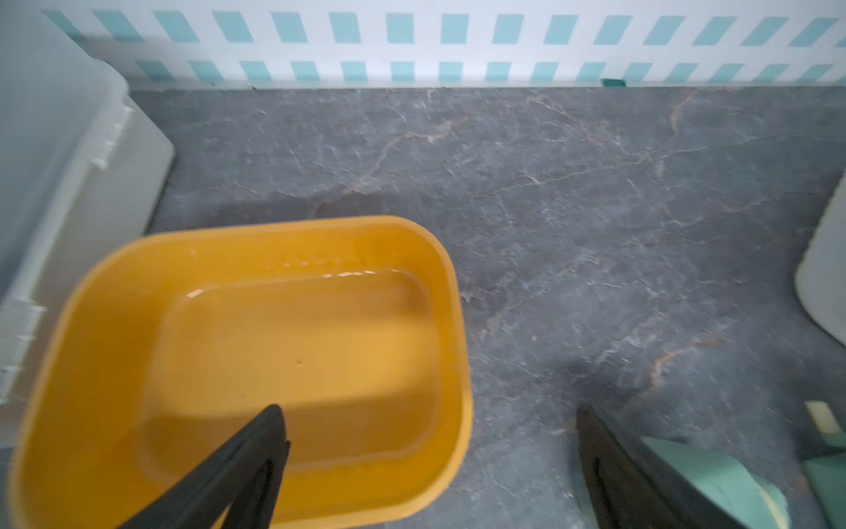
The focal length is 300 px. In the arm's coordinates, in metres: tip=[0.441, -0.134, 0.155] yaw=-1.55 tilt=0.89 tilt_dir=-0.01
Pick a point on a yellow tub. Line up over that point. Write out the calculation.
Yellow tub: at (309, 316)
Where the gripper would land: (421, 409)
Gap right in the picture ≈ -0.093 m
Gap up in the picture ≈ 0.065 m
Picture right, in the arm's axes = (cos(yaw), sin(yaw)) = (cos(-1.55), sin(-1.55)) = (0.021, -1.000)
Picture up, in the arm's axes = (-sin(yaw), cos(yaw)) = (1.000, 0.021)
Move = gap right * picture right + gap up * picture up = -0.093 * (0.021, -1.000) + 0.065 * (1.000, 0.021) = (0.063, 0.094) m
New position = tip + move = (0.441, -0.134) + (0.063, 0.094) = (0.504, -0.040) m
Length of the move = sqrt(0.063^2 + 0.094^2) = 0.113 m
Lined up before moving (within 0.02 m)? 0.113 >= 0.02, so no
